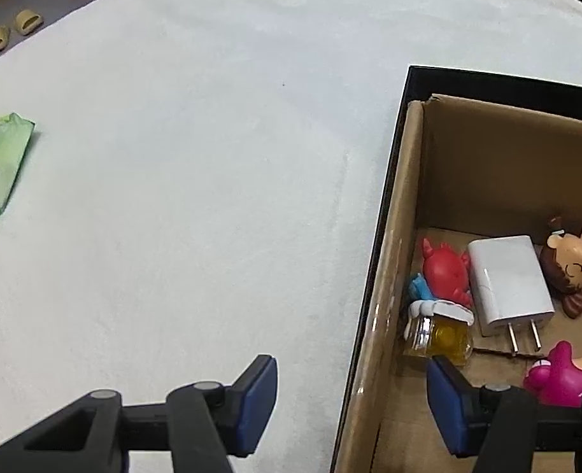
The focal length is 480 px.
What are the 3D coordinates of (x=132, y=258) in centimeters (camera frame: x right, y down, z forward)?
(-10.2, 1.4, 29.3)

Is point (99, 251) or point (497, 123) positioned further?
point (99, 251)

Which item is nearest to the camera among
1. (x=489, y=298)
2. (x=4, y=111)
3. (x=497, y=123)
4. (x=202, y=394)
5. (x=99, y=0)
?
(x=202, y=394)

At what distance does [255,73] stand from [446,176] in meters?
0.22

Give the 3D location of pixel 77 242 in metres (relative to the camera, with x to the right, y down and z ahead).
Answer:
(-0.152, 0.003, 0.312)

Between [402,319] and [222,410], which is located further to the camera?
[402,319]

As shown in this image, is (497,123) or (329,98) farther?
(329,98)

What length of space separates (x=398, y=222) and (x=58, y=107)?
0.39 meters

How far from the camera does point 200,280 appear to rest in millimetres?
275

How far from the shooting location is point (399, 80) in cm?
34.5

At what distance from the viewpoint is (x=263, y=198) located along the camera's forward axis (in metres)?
0.30

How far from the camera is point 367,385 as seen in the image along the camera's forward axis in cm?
13.3

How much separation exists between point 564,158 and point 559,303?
80mm

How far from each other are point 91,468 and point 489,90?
31.6 centimetres

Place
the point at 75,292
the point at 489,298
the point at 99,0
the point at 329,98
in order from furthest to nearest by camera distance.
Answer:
the point at 99,0 > the point at 329,98 > the point at 75,292 > the point at 489,298

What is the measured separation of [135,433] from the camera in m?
0.09

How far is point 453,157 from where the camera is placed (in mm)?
210

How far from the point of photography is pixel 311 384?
229 millimetres

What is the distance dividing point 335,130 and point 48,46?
41.0 cm

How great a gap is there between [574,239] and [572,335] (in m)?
0.05

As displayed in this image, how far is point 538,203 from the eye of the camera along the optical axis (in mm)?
214

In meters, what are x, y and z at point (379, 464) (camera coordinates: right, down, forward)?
(0.038, 0.104, 0.197)

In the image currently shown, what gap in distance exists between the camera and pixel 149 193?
12.68 inches
